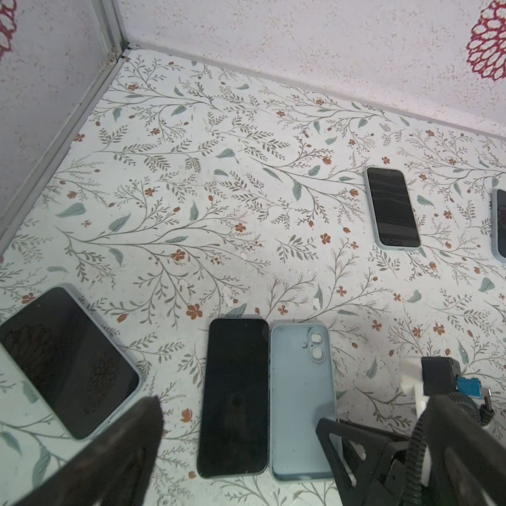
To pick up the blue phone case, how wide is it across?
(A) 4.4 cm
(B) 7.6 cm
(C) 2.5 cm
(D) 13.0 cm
B
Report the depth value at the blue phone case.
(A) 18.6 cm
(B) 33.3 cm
B
